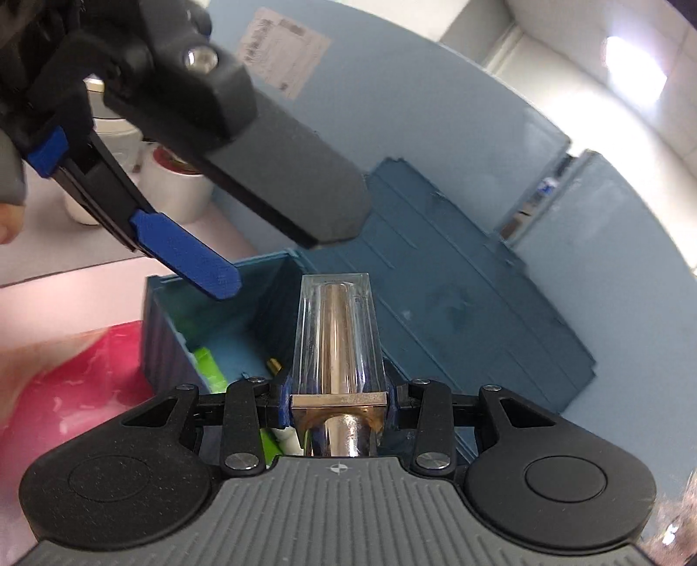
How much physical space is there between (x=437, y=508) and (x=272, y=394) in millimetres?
65

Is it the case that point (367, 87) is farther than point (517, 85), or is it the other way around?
point (517, 85)

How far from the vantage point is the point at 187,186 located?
29.5 centimetres

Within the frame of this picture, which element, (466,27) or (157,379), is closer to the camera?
(157,379)

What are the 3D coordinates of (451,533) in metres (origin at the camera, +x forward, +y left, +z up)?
(0.038, -0.018, -0.038)

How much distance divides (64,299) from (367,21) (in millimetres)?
333

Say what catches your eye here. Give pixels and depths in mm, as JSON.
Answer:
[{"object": "open blue storage box", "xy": [261, 279], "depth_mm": 222}, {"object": "pink mat", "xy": [74, 382], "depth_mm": 157}]

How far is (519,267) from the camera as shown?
17.0 centimetres

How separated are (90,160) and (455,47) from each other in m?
3.483

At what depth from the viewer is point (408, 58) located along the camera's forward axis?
0.652ft

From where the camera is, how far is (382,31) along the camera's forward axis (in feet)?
0.658

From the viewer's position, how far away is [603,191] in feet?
0.442

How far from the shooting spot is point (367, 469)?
55 millimetres

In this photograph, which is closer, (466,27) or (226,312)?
(226,312)

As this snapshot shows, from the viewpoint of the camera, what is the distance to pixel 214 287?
0.137 meters

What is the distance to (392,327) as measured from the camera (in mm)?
195

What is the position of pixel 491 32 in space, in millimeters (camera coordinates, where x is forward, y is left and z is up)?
(2373, -1662, 2760)

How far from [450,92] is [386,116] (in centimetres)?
5.5
